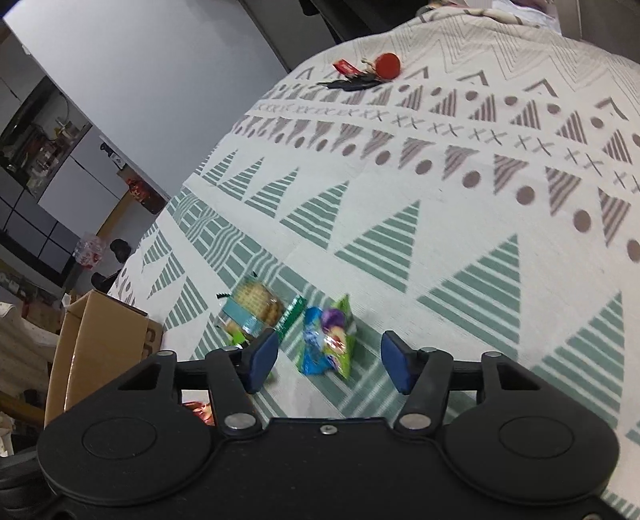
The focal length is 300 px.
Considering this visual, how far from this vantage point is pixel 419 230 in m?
0.211

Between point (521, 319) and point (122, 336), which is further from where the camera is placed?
point (122, 336)

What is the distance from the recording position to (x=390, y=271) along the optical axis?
20.4 cm

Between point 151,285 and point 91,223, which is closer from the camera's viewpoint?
point 151,285

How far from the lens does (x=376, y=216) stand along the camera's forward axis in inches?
9.42

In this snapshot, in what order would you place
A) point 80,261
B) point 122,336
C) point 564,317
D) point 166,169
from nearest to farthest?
point 564,317, point 122,336, point 166,169, point 80,261

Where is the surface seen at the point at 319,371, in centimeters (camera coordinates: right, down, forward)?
(-0.6, 7.1, 18.7)

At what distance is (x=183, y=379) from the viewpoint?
81mm

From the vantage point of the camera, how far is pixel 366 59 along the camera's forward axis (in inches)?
14.54

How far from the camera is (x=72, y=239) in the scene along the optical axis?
2199 millimetres

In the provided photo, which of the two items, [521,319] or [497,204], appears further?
[497,204]

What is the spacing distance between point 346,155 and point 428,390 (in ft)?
0.896

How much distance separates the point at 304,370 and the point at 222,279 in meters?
0.154

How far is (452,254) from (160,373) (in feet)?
0.581

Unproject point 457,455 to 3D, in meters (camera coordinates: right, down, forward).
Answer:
(0.024, 0.036, 0.043)

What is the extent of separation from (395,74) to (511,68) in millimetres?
162

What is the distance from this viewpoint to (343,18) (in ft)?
1.618

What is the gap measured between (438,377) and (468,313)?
0.099 m

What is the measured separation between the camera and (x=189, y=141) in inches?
49.11

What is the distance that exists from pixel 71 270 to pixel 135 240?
1.511m

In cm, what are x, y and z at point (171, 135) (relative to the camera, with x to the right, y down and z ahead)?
(-73.9, -60.0, 117.0)

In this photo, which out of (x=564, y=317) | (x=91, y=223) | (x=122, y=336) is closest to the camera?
(x=564, y=317)

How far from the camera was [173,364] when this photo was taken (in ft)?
0.256
